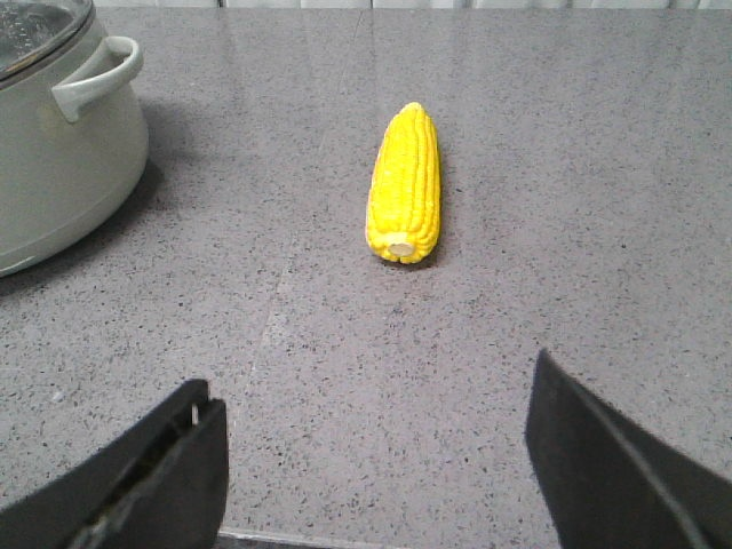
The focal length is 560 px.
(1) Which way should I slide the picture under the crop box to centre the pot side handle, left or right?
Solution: Right.
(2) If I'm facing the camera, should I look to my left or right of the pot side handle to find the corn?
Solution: Left.
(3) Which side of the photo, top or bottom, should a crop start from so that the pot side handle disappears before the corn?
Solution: Top.
